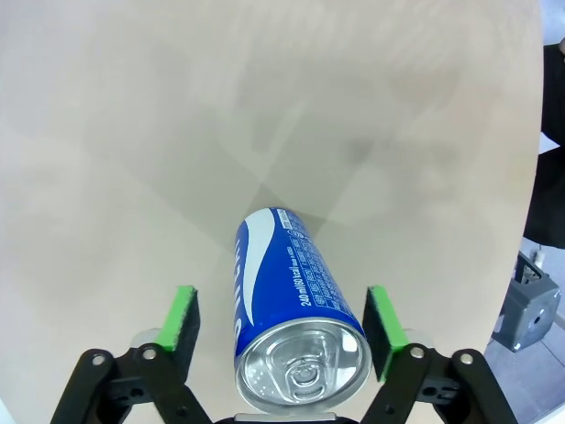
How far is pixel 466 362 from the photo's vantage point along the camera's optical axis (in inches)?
3.32

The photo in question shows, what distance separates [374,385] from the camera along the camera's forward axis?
29.4 centimetres

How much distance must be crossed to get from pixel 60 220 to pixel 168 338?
0.560ft

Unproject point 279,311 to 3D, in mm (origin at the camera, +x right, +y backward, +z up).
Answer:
(-1, -110, -34)

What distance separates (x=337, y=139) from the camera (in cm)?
21.8

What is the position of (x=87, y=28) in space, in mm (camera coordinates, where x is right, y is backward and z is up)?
(-132, -173, 124)

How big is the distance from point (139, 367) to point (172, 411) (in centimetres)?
2.2

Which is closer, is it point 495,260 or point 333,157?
point 333,157

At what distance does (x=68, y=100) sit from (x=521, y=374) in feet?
8.79

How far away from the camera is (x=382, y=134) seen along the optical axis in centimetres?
22.0

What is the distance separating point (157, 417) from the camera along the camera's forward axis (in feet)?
0.91

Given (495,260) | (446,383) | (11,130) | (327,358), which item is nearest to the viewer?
(446,383)

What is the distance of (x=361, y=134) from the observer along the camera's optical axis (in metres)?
0.22

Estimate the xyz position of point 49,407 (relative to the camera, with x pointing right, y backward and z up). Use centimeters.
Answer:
(-26.6, -26.2, -22.0)

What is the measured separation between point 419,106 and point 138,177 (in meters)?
0.20

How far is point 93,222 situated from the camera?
0.21 m

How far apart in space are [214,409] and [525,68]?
429 millimetres

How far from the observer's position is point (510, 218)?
10.09 inches

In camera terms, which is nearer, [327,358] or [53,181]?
[327,358]

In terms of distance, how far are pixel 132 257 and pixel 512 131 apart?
324 mm

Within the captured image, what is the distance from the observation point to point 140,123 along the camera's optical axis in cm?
19.8

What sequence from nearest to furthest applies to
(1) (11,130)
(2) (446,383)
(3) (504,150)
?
1. (2) (446,383)
2. (1) (11,130)
3. (3) (504,150)

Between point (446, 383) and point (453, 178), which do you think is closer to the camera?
point (446, 383)
